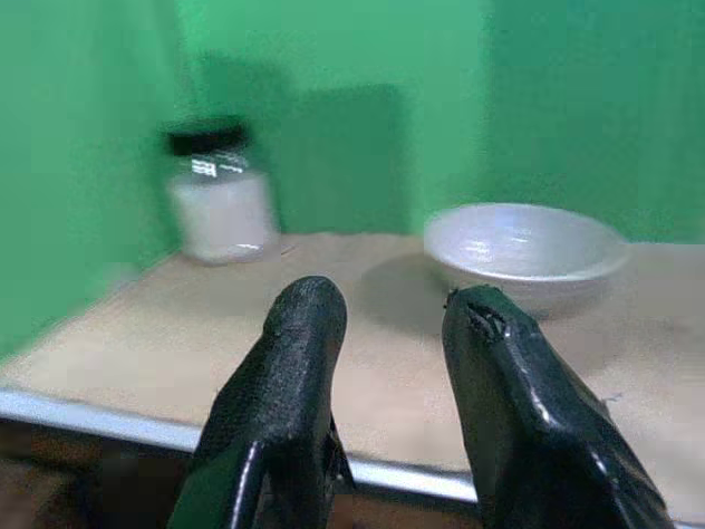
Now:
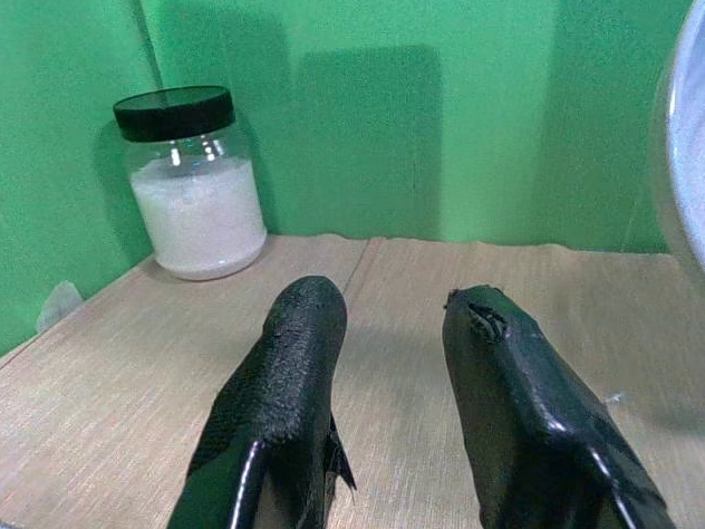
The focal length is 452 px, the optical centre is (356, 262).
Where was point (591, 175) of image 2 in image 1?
[525, 181]
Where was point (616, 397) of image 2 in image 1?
hidden
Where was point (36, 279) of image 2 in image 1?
[102, 258]
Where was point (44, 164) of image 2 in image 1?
[111, 173]
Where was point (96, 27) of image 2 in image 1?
[150, 73]
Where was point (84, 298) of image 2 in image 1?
[134, 276]
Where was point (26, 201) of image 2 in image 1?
[98, 200]
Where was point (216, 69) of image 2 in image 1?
[238, 102]
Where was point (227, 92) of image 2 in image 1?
[246, 119]
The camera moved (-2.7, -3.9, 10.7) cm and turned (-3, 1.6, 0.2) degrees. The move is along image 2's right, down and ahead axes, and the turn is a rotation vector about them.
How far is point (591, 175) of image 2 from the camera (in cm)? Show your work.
In image 1: (525, 181)
Lens distortion: small
Corrected for the turn = (525, 181) rotated by (3, -1.6, -0.2) degrees = (512, 157)
Parallax in x = 512 − 591 = -79 px
Pixels from centre = 512 − 356 = 156 px
Depth = (focal length × move right − pixels from centre × move ahead) ÷ parallax = (452 × (-2.7) − 156 × 10.7) ÷ (-79) = (-1220.4 − 1669.2) ÷ (-79) = -2889.6 ÷ (-79) = 36.6 cm
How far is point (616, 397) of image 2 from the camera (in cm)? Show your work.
In image 1: hidden, so can't triangulate
Depth ≈ 26.3 cm
